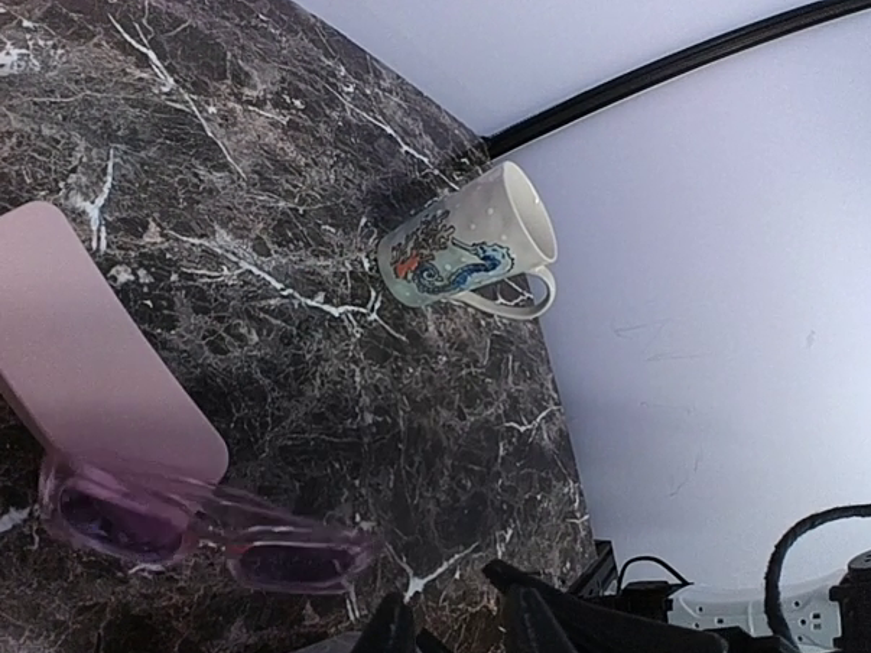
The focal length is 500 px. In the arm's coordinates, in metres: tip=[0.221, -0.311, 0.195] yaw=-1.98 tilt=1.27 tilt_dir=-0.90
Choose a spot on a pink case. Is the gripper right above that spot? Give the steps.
Pink case: pixel (88, 385)
Where the gripper would land: (129, 588)
Gap right in the picture ≈ -0.051 m
Gap up in the picture ≈ 0.077 m
Picture right, in the arm's axes = (cos(yaw), sin(yaw)) = (cos(-1.98), sin(-1.98)) = (-0.398, -0.917)
Picture up, in the arm's axes = (-sin(yaw), cos(yaw)) = (0.917, -0.398)
Move = gap right × picture right + gap up × picture up = -0.051 × (-0.398, -0.917) + 0.077 × (0.917, -0.398) = (0.091, 0.016) m
New position = tip + move = (0.221, -0.311) + (0.091, 0.016) = (0.312, -0.295) m
Length of the move = √(0.091² + 0.016²) = 0.092 m
Lined up (within 0.02 m)? 0.092 ≥ 0.02, so no
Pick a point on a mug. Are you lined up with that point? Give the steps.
Mug: pixel (486, 233)
Where the gripper would land: (129, 588)
Gap right in the picture ≈ 0.147 m
Gap up in the picture ≈ 0.275 m
Picture right, in the arm's axes = (cos(yaw), sin(yaw)) = (cos(-1.98), sin(-1.98)) = (-0.398, -0.917)
Picture up, in the arm's axes = (-sin(yaw), cos(yaw)) = (0.917, -0.398)
Move = gap right × picture right + gap up × picture up = 0.147 × (-0.398, -0.917) + 0.275 × (0.917, -0.398) = (0.194, -0.244) m
New position = tip + move = (0.221, -0.311) + (0.194, -0.244) = (0.415, -0.555) m
Length of the move = √(0.194² + (-0.244)²) = 0.312 m
Lined up (within 0.02 m)? 0.312 ≥ 0.02, so no
